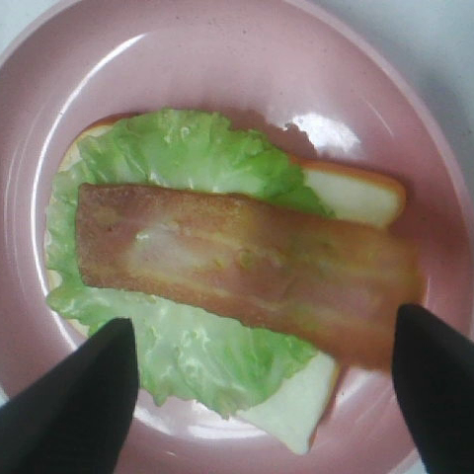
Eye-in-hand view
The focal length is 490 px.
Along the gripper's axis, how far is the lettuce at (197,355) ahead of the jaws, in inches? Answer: The along-axis distance from the fingertips to the lettuce at (197,355) works out to 2.1 in.
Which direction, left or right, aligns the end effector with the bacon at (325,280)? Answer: The lateral correction needed for the bacon at (325,280) is to the right.
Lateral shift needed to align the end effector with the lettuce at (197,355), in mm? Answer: With respect to the gripper tips, the lateral displacement of the lettuce at (197,355) is 20 mm to the left.
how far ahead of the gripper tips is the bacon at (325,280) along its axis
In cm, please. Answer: The remaining forward travel before the fingers are even with the bacon at (325,280) is 4.2 cm.
